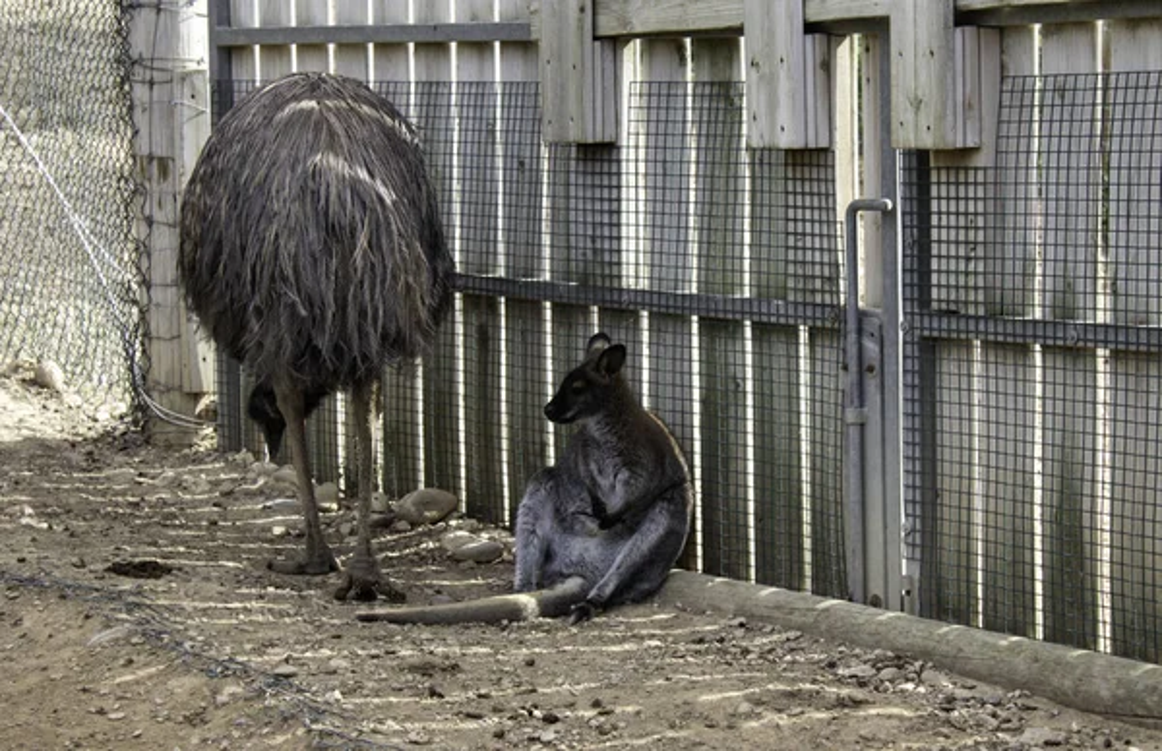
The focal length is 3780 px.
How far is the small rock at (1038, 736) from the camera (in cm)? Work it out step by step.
Endpoints: (1018, 737), (1066, 739)
Physical size ≈ 14.5 cm
Size in the image = √((1066 - 1018)² + (739 - 737)²) = 48 px
Depth = focal length · physical size / size in the image = 3780 · 14.5 / 48 = 1141.9 cm
